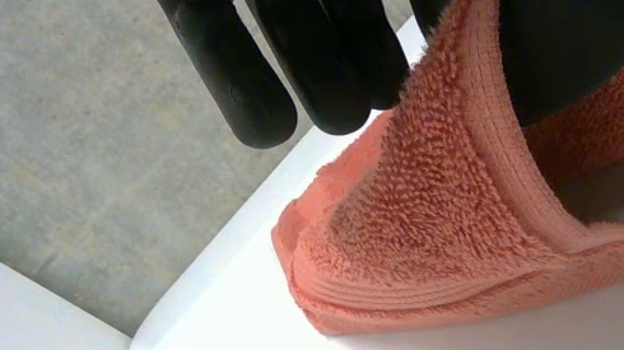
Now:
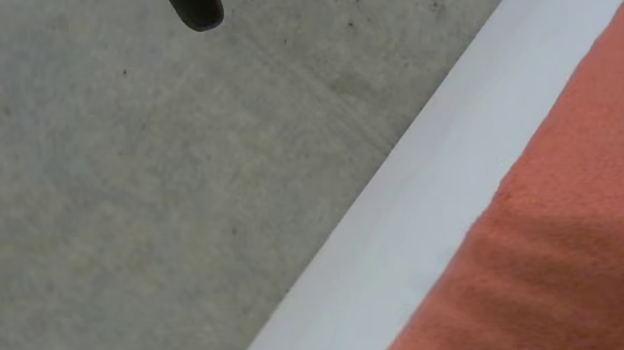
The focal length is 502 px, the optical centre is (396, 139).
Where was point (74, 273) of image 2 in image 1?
[107, 101]
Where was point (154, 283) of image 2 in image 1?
[178, 119]
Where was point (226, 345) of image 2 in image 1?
[240, 182]
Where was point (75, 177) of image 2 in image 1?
[107, 13]
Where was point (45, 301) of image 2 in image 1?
[82, 123]
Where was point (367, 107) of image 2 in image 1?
out of view
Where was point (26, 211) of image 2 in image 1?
[63, 40]
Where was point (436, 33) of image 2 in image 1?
out of view
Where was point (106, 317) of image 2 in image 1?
[135, 144]
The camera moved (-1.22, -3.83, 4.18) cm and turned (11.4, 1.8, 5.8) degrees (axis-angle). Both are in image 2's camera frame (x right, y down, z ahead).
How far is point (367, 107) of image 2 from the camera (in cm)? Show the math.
Match in image 1: out of view, so can't triangulate
Depth ≈ 68.6 cm
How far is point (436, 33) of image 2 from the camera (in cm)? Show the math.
Match in image 1: out of view, so can't triangulate
Depth ≈ 73.2 cm
